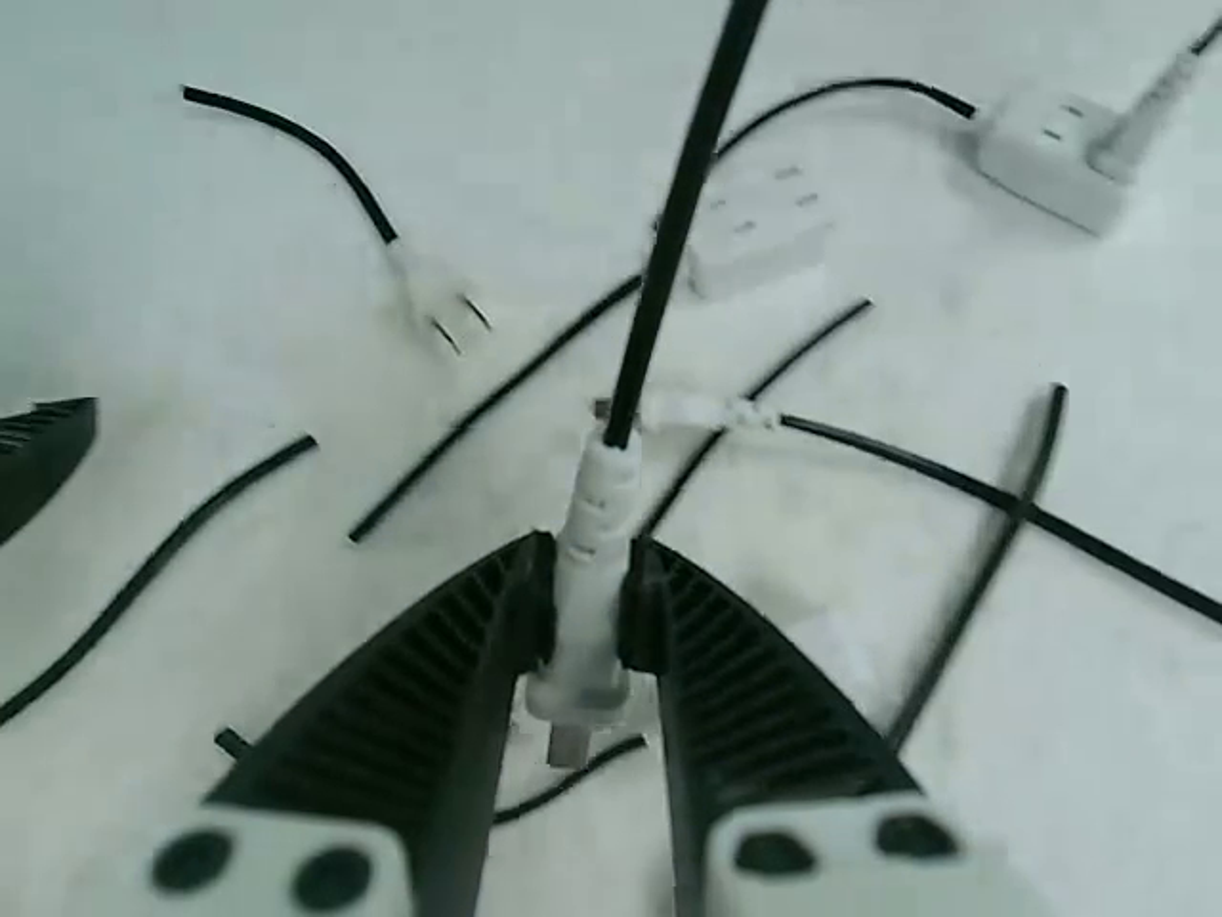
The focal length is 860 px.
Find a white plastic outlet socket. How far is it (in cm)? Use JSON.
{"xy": [1033, 144], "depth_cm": 28.8}
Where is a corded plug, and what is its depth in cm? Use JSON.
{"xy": [443, 310], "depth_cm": 30.3}
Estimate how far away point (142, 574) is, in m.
0.268
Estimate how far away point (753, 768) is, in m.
0.089
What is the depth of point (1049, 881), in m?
0.206
